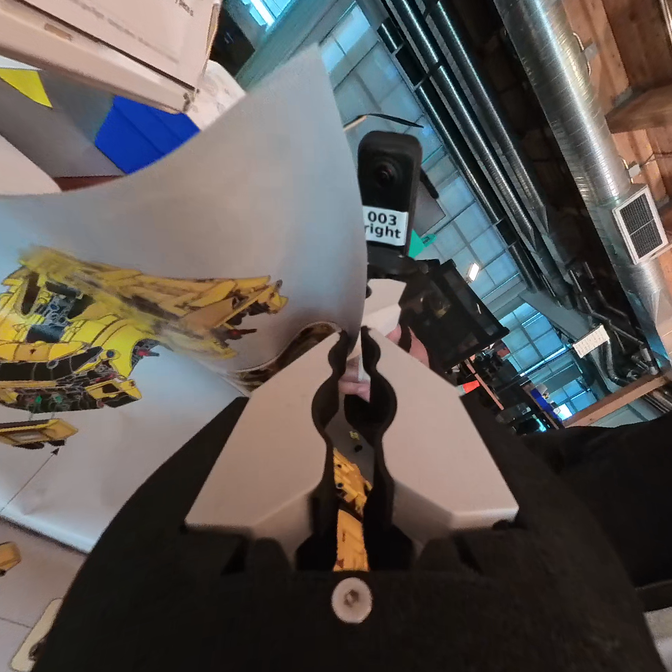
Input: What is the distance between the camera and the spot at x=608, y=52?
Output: approximately 335.1 cm
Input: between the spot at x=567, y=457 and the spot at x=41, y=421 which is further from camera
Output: the spot at x=567, y=457
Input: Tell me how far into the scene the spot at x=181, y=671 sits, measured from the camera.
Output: approximately 4.1 cm
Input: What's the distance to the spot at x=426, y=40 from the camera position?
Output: approximately 510.9 cm
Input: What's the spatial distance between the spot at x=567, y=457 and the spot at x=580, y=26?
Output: approximately 464.3 cm
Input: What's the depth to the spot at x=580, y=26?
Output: approximately 328.1 cm
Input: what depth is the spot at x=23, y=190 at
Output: approximately 28.5 cm
